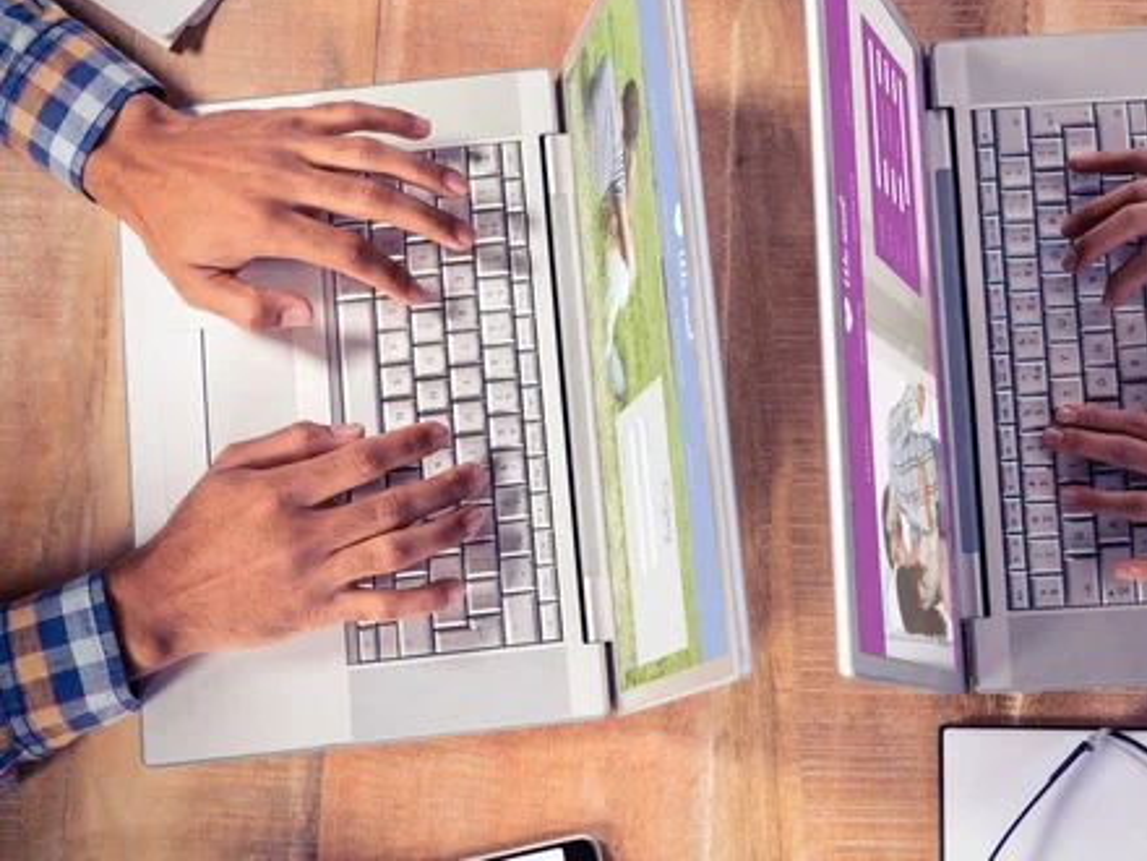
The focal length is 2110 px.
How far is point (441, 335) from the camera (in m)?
1.126
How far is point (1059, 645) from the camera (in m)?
1.106
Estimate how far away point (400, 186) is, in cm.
115.5
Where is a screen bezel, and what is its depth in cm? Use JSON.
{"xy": [702, 317], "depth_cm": 90.7}
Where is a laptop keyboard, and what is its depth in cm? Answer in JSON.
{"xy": [470, 400], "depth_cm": 112.0}
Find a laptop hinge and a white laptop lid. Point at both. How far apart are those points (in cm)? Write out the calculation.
Laptop hinge: pixel (580, 390), depth ≈ 111.6 cm
White laptop lid: pixel (650, 335), depth ≈ 97.0 cm
Gap across the image ≈ 5.5 cm
Depth gap = 111.6 − 97.0 = 14.6 cm
Total distance = √(gap across the image² + depth gap²) = √(5.5² + 14.6²) = 15.6 cm
